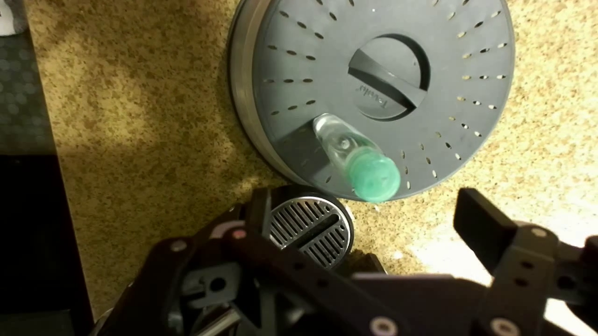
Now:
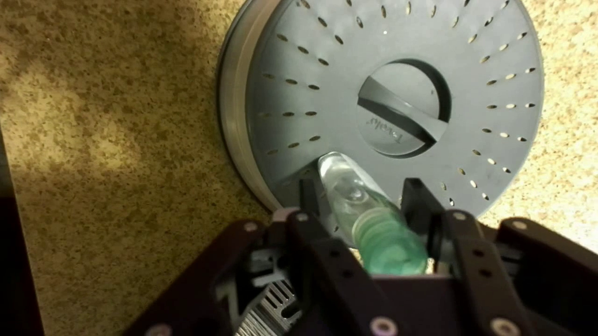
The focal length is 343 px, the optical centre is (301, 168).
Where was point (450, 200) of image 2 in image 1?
[427, 159]
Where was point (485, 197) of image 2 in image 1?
[458, 157]
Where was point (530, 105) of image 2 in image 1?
[503, 77]
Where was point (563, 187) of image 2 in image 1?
[540, 154]
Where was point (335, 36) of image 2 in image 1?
[330, 13]
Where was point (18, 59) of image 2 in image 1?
[57, 29]
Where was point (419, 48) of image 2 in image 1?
[403, 25]
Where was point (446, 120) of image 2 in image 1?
[426, 89]
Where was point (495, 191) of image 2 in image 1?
[467, 152]
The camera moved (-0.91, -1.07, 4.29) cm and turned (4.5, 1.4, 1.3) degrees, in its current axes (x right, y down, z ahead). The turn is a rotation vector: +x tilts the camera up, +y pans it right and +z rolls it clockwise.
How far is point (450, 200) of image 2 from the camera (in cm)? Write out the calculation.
Match in image 1: (427, 159)
Lens distortion: small
With the camera's turn undone = (427, 159) rotated by (-4.5, -1.4, -1.3) degrees = (418, 183)
Disparity in x = 418 - 450 = -32 px
Pixels from centre = 418 - 301 = 117 px
Depth = (focal length · move right - pixels from centre · move ahead) / disparity = (343 · (-0.91) - 117 · 4.29) / (-32) = (-312.13 - 501.93) / (-32) = -814.06 / (-32) = 25.4 cm
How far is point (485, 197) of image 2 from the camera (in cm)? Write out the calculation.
Match in image 1: (458, 157)
Lens distortion: small
With the camera's turn undone = (458, 157) rotated by (-4.5, -1.4, -1.3) degrees = (448, 180)
Disparity in x = 448 - 485 = -37 px
Pixels from centre = 448 - 301 = 147 px
Depth = (focal length · move right - pixels from centre · move ahead) / disparity = (343 · (-0.91) - 147 · 4.29) / (-37) = (-312.13 - 630.63) / (-37) = -942.76 / (-37) = 25.5 cm
